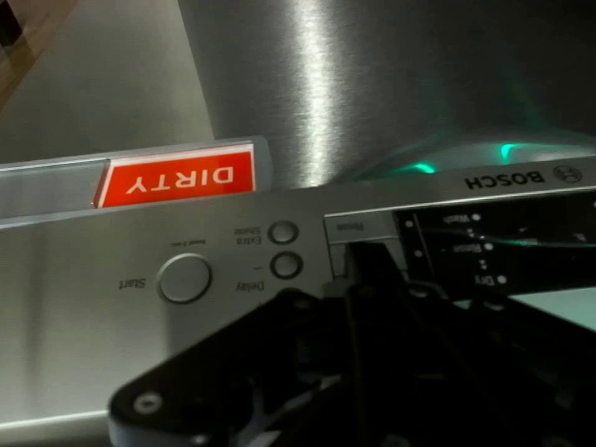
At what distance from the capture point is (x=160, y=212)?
20.5cm

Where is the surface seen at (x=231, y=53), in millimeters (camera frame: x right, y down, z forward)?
(-52, -133, 353)

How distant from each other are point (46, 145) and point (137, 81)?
0.287 ft

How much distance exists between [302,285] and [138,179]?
0.369 ft

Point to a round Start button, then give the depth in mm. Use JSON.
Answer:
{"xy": [184, 278], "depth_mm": 183}

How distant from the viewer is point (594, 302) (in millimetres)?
172

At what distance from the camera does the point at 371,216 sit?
19.7 cm

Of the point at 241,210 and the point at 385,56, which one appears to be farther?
the point at 385,56

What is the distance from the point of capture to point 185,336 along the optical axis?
16.9 centimetres

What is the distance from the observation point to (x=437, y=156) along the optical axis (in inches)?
9.80

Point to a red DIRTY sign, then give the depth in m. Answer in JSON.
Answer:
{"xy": [176, 177], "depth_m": 0.235}

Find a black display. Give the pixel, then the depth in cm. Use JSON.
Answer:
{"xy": [539, 236], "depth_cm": 18.9}

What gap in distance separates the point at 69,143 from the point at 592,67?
34.3cm

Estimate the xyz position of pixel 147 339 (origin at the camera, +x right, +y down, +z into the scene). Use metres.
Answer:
(-0.057, 0.044, 0.169)

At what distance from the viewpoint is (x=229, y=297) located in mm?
177

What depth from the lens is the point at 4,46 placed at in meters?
0.441

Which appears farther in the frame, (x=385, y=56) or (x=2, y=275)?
(x=385, y=56)

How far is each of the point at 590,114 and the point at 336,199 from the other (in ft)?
0.577

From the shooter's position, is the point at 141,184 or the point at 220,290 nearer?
the point at 220,290

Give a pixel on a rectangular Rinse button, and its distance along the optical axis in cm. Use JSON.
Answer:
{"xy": [360, 227], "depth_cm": 19.4}

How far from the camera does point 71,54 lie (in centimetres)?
36.8
